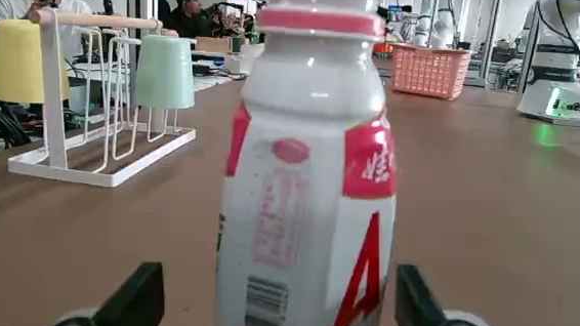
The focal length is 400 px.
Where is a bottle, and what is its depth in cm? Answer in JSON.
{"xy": [307, 227], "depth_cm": 11.5}
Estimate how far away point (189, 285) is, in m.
0.282
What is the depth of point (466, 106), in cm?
126.8
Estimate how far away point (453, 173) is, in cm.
58.4
